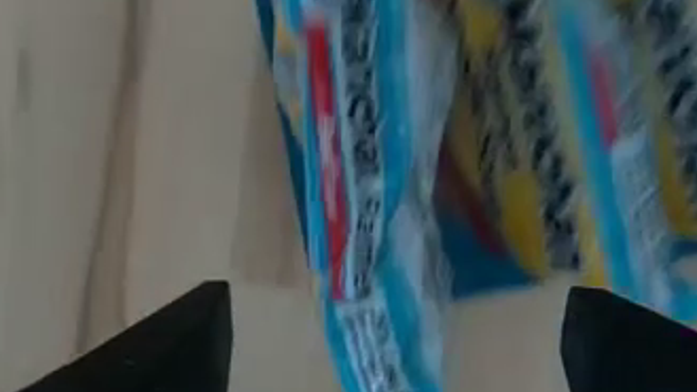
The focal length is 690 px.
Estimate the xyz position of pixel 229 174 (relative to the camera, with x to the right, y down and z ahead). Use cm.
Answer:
(-4.8, -0.8, 27.7)

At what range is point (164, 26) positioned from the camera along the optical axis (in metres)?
0.263

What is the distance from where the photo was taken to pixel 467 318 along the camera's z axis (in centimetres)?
29.8

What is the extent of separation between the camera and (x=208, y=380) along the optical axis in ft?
0.300

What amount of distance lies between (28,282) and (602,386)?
25.3 centimetres

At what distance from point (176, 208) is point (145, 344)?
0.204 m

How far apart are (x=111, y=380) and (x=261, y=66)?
210mm

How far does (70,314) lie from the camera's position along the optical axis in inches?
11.26

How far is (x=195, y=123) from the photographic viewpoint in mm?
272

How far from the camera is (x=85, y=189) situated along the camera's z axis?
27.5 centimetres

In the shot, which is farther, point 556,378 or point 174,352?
point 556,378

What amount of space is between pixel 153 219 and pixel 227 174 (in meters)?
0.036

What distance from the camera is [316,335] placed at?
29.6 cm

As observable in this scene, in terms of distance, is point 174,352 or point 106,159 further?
point 106,159

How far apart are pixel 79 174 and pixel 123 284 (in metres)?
0.049

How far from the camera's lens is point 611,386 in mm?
89

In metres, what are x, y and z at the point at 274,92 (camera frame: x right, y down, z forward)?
(-0.029, -0.041, 0.271)

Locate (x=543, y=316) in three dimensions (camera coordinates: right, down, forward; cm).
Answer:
(8.6, 5.3, 30.1)

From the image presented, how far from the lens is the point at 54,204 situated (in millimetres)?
275
